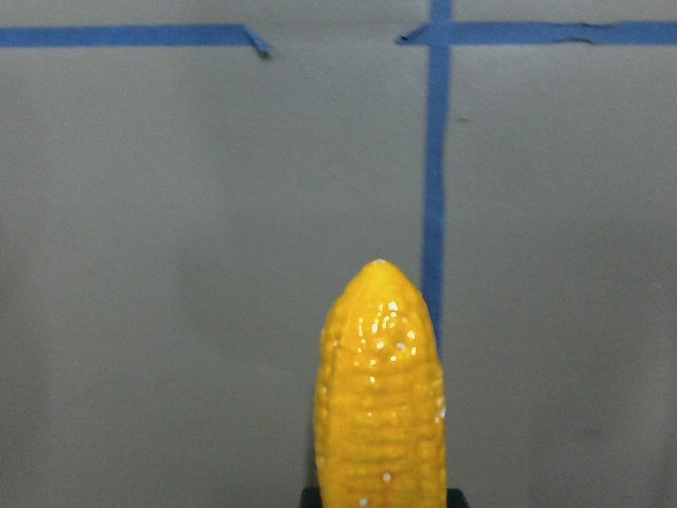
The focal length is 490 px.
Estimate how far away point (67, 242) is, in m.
0.244
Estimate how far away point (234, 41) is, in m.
0.232
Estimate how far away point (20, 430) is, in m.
0.249
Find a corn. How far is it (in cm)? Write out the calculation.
Pixel: (381, 392)
Opposite edges: (316, 383), (443, 383)
Span in the image = 443 - 316 = 127 px
Real span ≈ 3.6 cm
Distance from the camera = focal length · real span / span in the image = 490 · 3.6 / 127 = 13.9 cm
